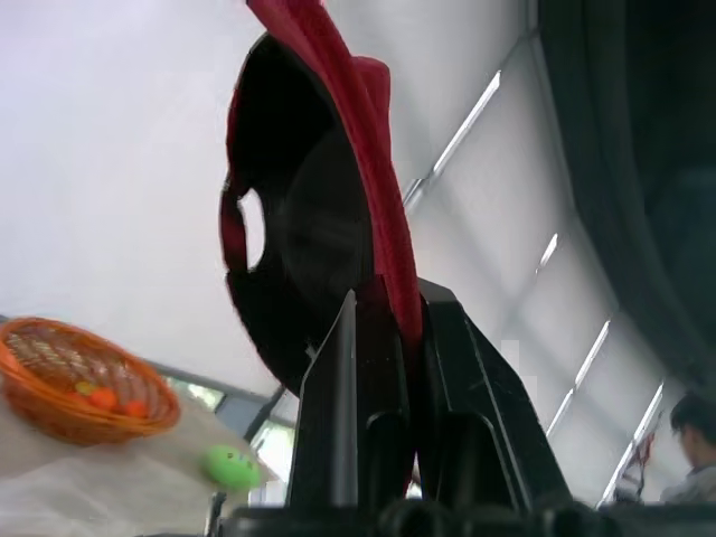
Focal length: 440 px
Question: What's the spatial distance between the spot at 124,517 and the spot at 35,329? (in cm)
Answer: 24.4

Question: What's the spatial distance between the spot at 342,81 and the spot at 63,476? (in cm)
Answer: 47.3

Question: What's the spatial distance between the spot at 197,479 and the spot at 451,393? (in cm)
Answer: 58.8

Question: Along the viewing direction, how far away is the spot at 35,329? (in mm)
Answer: 503

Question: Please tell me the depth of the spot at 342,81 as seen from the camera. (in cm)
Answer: 6.5

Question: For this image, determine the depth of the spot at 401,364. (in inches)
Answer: 2.6

